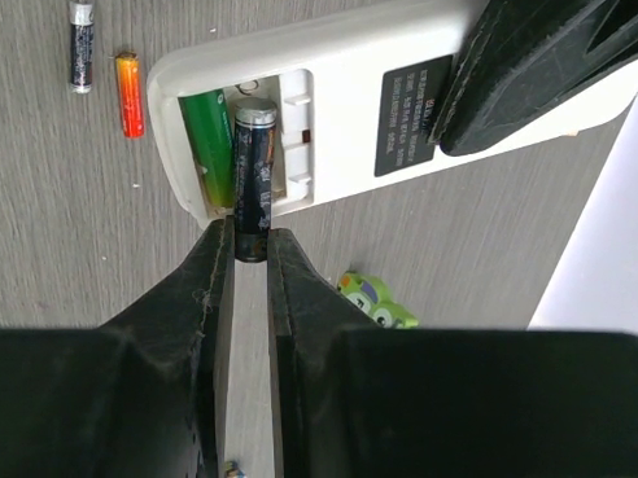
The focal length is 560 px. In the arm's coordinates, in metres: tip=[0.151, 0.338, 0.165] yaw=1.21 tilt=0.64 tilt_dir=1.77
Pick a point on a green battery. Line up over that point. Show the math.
Green battery: at (201, 145)
Spot straight below the gripper: (84, 61)
Error right in the picture ≈ -0.013 m, ignoring height (the point only appears right of the landing spot because of the viewpoint)
Error up in the picture ≈ 0.031 m, ignoring height (the point only appears below the landing spot because of the viewpoint)
Picture right, in the arm's axes = (cos(yaw), sin(yaw)) = (cos(1.21), sin(1.21)) = (0.353, 0.936)
Picture up, in the arm's axes = (-sin(yaw), cos(yaw)) = (-0.936, 0.353)
Move = error right * picture right + error up * picture up = -0.013 * (0.353, 0.936) + 0.031 * (-0.936, 0.353) = (-0.034, -0.001) m
New position = tip + move = (0.151, 0.338) + (-0.034, -0.001) = (0.117, 0.337) m
Distance to move = sqrt((-0.034)^2 + (-0.001)^2) = 0.034 m
Lined up already (within 0.02 m)? 0.034 >= 0.02, so no
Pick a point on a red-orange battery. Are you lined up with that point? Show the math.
Red-orange battery: at (129, 95)
Spot straight below the gripper: (84, 61)
Error right in the picture ≈ 0.019 m
Error up in the picture ≈ -0.021 m
Picture right, in the arm's axes = (cos(yaw), sin(yaw)) = (cos(1.21), sin(1.21)) = (0.353, 0.936)
Picture up, in the arm's axes = (-sin(yaw), cos(yaw)) = (-0.936, 0.353)
Move = error right * picture right + error up * picture up = 0.019 * (0.353, 0.936) + (-0.021) * (-0.936, 0.353) = (0.026, 0.010) m
New position = tip + move = (0.151, 0.338) + (0.026, 0.010) = (0.177, 0.348) m
Distance to move = sqrt(0.026^2 + 0.010^2) = 0.028 m
Lined up (within 0.02 m)? 0.028 >= 0.02, so no
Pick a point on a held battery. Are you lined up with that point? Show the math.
Held battery: at (253, 158)
Spot straight below the gripper: (84, 61)
Error right in the picture ≈ -0.003 m
Error up in the picture ≈ 0.027 m, ignoring height (the point only appears below the landing spot because of the viewpoint)
Picture right, in the arm's axes = (cos(yaw), sin(yaw)) = (cos(1.21), sin(1.21)) = (0.353, 0.936)
Picture up, in the arm's axes = (-sin(yaw), cos(yaw)) = (-0.936, 0.353)
Move = error right * picture right + error up * picture up = -0.003 * (0.353, 0.936) + 0.027 * (-0.936, 0.353) = (-0.026, 0.007) m
New position = tip + move = (0.151, 0.338) + (-0.026, 0.007) = (0.125, 0.345) m
Distance to move = sqrt((-0.026)^2 + 0.007^2) = 0.027 m
Lined up (within 0.02 m)? 0.027 >= 0.02, so no
